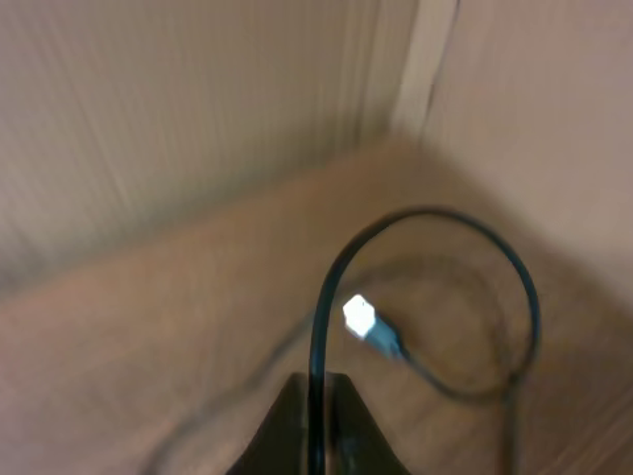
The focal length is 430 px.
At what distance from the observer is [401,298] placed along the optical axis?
257mm

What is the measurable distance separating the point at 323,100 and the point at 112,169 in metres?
0.137

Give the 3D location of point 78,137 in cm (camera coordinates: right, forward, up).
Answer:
(-11.6, 20.8, 4.8)

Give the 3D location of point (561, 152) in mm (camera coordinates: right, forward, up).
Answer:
(144, 249, 50)

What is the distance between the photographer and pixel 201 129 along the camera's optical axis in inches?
9.64

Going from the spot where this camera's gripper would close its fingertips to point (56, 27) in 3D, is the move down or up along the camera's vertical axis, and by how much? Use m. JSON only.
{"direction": "up", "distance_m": 0.119}

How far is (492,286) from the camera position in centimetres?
26.6

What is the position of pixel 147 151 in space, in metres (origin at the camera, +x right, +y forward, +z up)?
(-0.092, 0.233, 0.047)

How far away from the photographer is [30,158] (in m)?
0.201

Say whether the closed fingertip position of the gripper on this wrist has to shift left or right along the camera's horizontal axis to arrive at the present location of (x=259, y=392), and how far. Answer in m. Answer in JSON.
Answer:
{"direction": "left", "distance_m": 0.030}

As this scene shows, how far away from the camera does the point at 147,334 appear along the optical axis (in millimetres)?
235

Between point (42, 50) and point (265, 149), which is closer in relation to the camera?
point (42, 50)

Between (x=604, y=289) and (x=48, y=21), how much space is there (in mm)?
324

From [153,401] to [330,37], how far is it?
22.2cm

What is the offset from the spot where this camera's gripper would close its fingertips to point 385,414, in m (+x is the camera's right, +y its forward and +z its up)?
(0.034, 0.120, -0.055)

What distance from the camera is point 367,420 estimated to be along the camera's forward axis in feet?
0.229

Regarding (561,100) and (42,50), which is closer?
(42,50)

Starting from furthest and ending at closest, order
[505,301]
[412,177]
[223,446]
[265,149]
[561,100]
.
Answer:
[412,177]
[265,149]
[505,301]
[561,100]
[223,446]

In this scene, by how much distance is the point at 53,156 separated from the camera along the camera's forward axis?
0.207 meters

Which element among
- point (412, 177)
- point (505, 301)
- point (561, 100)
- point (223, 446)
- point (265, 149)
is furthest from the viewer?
point (412, 177)

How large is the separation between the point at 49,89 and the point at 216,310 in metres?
0.136

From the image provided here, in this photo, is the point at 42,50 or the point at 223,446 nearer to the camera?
the point at 42,50

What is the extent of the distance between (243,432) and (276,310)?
68 mm

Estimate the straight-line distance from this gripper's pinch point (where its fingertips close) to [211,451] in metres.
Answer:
0.134

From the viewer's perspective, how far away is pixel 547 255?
28.2 centimetres

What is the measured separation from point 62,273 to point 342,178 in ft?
0.635

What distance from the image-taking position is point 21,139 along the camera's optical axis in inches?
7.59
